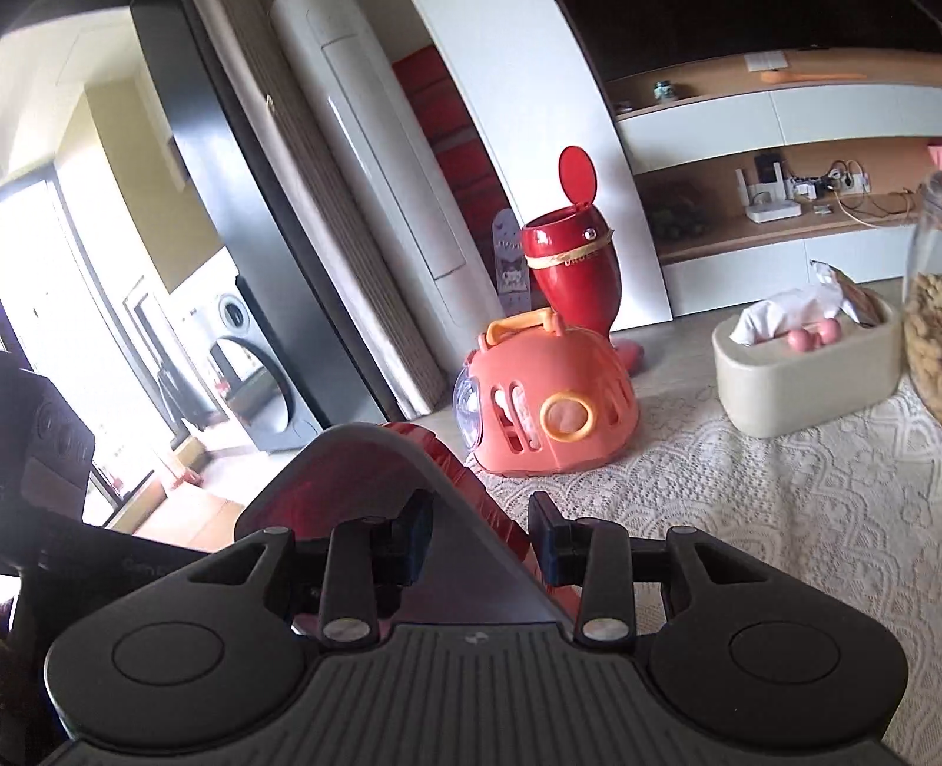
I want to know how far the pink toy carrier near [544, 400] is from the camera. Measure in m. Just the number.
0.454
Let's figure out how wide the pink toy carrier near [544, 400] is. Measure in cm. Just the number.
20.3
